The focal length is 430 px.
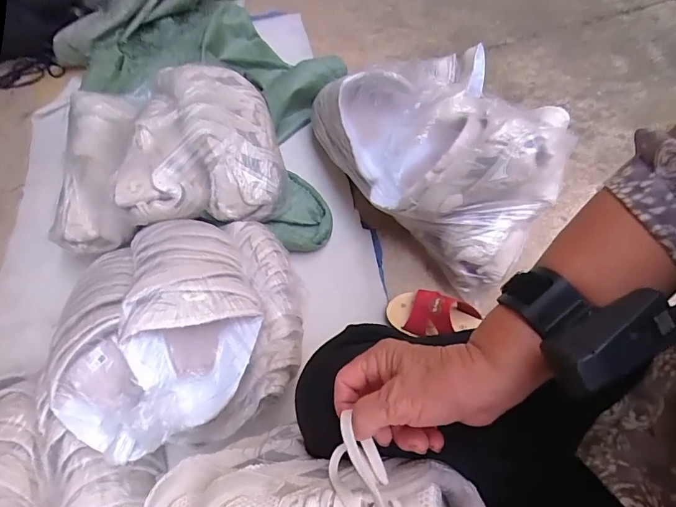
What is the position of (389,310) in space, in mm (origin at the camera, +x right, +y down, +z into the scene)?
(95, 107, 797)

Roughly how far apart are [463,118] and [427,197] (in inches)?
5.43

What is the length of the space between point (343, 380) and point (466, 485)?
0.395 ft

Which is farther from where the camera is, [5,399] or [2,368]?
[2,368]

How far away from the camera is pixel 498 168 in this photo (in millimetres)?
661

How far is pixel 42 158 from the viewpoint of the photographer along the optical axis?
40.54 inches

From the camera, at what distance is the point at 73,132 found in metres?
0.86

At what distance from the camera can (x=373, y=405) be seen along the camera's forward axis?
0.933ft

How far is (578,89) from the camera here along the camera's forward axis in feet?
3.57

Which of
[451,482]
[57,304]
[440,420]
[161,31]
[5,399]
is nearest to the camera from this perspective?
[440,420]

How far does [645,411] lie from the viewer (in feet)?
0.91

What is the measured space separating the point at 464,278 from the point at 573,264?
1.685 ft

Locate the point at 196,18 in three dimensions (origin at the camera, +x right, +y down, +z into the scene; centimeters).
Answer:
(-41.3, -68.7, 125.4)

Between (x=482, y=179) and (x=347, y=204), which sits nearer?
(x=482, y=179)

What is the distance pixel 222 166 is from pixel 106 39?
66.6cm

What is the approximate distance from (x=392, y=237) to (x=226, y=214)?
33.4cm

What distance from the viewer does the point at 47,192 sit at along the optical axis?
0.98 metres

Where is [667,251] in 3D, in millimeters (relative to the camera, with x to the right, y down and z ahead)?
(197, -1, 257)

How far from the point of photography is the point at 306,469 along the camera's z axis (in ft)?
1.12

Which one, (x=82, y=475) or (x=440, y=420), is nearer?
(x=440, y=420)

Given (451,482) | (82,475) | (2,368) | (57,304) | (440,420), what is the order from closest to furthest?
(440,420) < (451,482) < (82,475) < (2,368) < (57,304)

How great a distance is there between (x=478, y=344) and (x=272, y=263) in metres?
0.48

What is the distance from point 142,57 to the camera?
1.22 m
